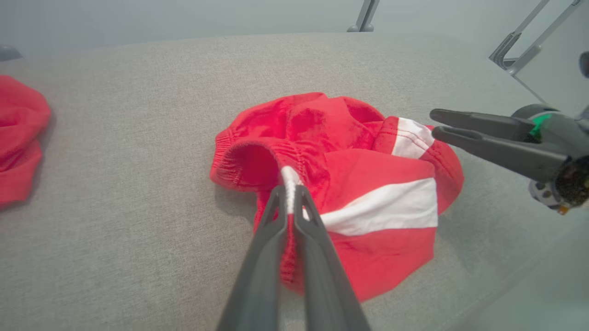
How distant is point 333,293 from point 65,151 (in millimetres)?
273

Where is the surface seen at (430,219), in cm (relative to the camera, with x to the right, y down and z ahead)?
(10.0, 3.2, 16.3)

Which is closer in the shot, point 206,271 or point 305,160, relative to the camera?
point 305,160

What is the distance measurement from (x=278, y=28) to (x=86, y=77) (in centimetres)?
54.9

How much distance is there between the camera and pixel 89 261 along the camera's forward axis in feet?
0.543

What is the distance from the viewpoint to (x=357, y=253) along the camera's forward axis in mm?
138

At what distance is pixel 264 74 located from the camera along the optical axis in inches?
12.10

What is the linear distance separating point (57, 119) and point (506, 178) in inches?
21.02

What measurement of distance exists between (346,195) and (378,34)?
0.461 m

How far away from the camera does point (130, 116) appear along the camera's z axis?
23.6 cm

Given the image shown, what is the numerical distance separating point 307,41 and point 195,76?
210mm

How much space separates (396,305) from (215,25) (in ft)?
2.346

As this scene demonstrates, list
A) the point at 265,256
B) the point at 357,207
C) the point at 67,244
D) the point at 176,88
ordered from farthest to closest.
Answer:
the point at 176,88, the point at 67,244, the point at 357,207, the point at 265,256

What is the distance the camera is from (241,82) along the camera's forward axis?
291mm

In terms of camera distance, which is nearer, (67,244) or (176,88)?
(67,244)

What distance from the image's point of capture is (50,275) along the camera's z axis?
0.514 feet

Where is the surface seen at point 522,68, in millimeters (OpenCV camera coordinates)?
(1116, -524, 1039)

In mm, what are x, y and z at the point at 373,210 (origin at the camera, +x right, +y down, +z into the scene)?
(48, 21, 135)

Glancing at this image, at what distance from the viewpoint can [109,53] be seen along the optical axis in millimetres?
300

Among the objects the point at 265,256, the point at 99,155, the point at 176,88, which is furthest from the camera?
the point at 176,88

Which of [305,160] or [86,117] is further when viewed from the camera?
[86,117]

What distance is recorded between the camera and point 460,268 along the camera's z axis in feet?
0.742

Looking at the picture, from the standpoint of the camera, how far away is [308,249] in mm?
72
